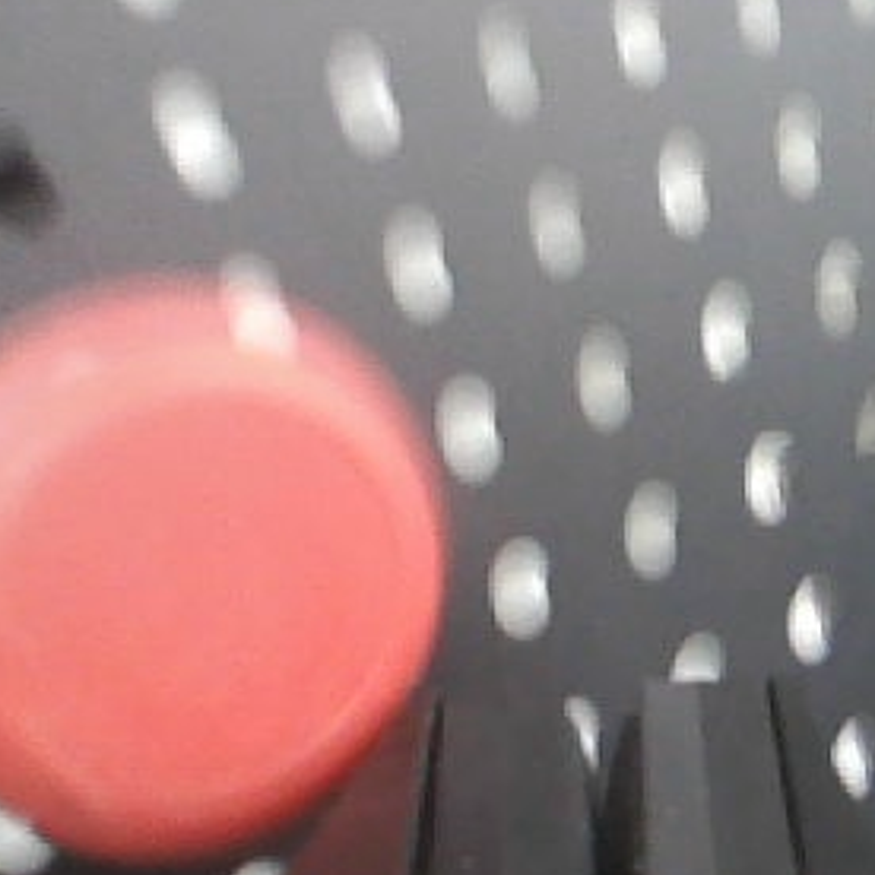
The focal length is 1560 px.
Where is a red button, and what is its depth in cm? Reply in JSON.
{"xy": [160, 565], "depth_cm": 11.5}
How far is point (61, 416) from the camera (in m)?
0.114
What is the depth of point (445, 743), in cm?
10.2
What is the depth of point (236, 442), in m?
0.118
